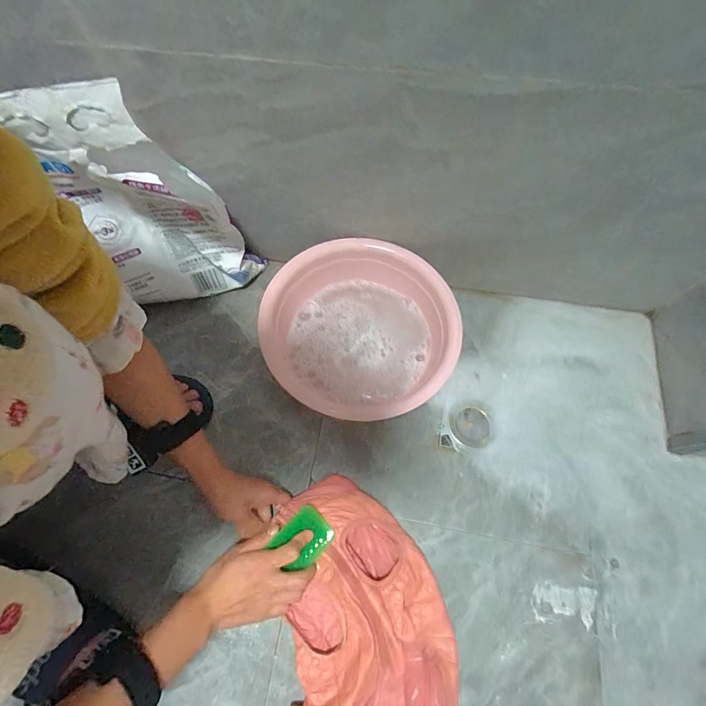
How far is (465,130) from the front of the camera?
0.403m

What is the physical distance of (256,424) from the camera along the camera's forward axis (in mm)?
551

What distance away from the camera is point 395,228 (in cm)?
54.1

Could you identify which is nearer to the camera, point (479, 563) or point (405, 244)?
point (479, 563)

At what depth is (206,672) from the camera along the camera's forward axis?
0.430m

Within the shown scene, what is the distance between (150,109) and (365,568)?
24.50 inches

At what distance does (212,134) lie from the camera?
1.484 feet

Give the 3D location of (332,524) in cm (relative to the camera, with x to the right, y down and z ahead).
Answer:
(-2.8, 22.8, 47.4)

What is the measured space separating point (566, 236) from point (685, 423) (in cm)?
32.4

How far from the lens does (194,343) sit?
601 millimetres

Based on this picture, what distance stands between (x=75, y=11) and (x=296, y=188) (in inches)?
10.56

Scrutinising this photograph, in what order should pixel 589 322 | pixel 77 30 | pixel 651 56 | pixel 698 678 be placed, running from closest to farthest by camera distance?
pixel 651 56 < pixel 77 30 < pixel 698 678 < pixel 589 322

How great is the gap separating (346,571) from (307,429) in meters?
0.199

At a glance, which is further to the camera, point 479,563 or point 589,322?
point 589,322

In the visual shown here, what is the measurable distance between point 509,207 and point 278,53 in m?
0.323

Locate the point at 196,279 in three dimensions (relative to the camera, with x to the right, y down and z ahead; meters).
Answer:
(-0.264, -0.123, 0.603)

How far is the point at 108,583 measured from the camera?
461 millimetres

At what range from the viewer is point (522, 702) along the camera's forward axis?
43.0cm

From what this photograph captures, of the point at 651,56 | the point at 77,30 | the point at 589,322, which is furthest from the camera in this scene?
the point at 589,322

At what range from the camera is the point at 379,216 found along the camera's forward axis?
0.526 meters

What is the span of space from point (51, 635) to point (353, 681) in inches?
12.56

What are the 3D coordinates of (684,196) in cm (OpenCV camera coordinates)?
(37.2, -17.6, 41.5)

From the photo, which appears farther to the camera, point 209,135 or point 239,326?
point 239,326
